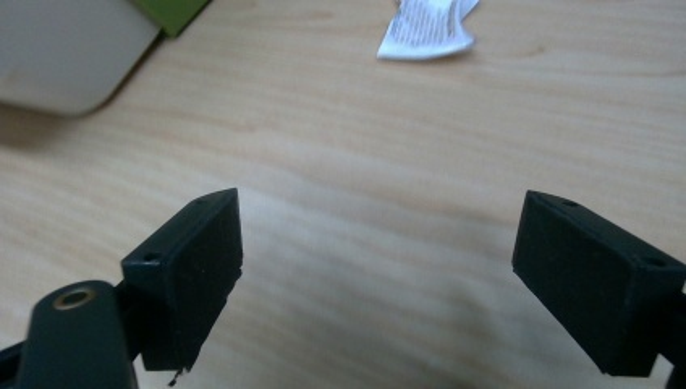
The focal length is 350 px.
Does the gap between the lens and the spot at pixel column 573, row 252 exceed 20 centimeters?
No
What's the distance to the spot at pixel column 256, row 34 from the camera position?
20.0 centimeters
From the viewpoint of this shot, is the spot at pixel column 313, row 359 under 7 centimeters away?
No
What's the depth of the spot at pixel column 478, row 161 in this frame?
14.5 centimeters
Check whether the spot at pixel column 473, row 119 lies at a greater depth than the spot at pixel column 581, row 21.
No
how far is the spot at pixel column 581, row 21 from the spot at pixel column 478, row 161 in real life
12.0 centimeters
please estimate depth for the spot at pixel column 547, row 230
8.1 centimeters
